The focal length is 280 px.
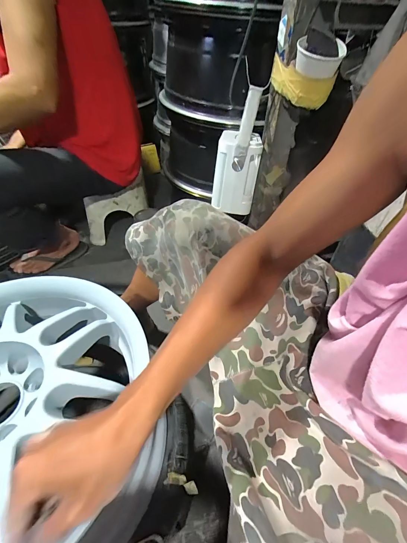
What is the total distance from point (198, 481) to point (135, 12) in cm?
164.2

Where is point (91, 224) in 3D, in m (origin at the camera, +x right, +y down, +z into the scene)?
(-0.421, -0.176, 1.049)

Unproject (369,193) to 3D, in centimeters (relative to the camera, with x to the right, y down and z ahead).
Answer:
(13.7, -6.4, 23.0)

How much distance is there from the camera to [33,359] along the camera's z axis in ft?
1.282

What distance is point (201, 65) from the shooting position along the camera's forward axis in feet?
2.686

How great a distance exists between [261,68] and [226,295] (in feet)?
2.532

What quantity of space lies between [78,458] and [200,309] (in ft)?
0.541

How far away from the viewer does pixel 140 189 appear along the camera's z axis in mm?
1016

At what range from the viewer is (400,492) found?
0.883 ft

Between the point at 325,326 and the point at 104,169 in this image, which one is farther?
the point at 104,169

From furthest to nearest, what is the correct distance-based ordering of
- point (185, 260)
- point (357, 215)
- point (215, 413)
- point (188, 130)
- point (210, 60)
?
point (188, 130) > point (210, 60) > point (185, 260) > point (215, 413) > point (357, 215)

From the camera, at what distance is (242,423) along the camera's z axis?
367 millimetres

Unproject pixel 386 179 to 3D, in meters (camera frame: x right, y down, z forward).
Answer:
(0.145, -0.073, 0.221)

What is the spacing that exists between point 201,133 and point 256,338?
2.179 ft

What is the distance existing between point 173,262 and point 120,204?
0.625 meters

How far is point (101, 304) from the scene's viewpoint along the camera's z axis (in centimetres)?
46.5

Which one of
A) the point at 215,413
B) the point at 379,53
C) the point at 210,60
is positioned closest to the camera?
the point at 215,413

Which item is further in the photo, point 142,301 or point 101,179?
point 101,179

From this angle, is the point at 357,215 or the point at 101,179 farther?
the point at 101,179

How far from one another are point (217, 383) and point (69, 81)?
776mm

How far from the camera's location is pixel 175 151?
1033 millimetres

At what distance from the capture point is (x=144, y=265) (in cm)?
53.1

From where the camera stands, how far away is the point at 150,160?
4.932 feet
